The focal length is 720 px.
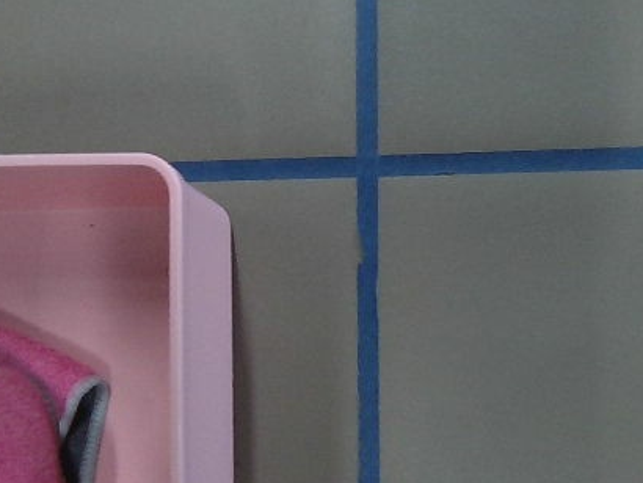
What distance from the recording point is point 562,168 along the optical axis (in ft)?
1.09

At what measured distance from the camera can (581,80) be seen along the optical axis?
0.33 meters

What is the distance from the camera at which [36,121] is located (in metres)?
0.36

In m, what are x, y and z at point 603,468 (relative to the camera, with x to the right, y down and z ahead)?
(0.128, 0.103, 0.329)

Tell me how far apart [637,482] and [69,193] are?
0.28 m

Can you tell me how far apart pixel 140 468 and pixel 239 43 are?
21.1cm

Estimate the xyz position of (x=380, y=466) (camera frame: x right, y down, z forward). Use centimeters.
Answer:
(2.8, 10.5, 34.0)

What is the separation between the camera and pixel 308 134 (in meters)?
0.35

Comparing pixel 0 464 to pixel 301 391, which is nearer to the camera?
pixel 0 464

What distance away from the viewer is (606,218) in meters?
0.33

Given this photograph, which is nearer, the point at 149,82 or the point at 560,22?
the point at 560,22

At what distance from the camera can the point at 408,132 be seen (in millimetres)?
341

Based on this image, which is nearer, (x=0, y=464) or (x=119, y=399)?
(x=0, y=464)

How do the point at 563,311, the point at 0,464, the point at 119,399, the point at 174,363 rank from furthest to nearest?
the point at 119,399 > the point at 563,311 > the point at 0,464 > the point at 174,363

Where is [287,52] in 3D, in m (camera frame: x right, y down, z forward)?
(-0.016, -0.091, 0.348)

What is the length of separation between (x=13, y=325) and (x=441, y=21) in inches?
10.05

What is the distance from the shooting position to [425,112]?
1.116 ft

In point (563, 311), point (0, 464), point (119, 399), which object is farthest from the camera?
point (119, 399)

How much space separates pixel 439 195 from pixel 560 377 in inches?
3.94

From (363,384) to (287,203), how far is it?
3.67 inches

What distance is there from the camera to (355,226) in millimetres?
343

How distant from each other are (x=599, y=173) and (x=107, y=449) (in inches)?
10.54

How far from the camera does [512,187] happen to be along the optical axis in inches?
13.21
